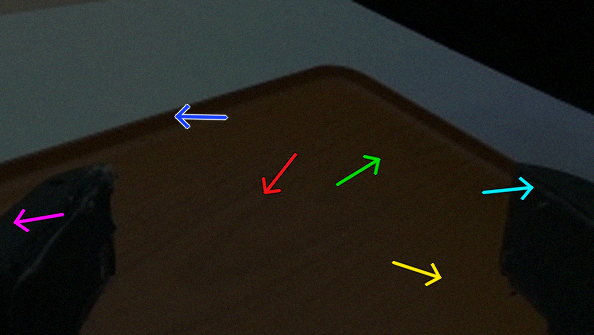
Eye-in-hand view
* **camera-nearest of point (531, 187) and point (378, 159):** point (531, 187)
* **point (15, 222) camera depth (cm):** 7
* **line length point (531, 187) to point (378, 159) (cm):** 29
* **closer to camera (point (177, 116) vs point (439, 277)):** point (439, 277)
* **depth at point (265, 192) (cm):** 33
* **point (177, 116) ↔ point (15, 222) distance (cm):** 30
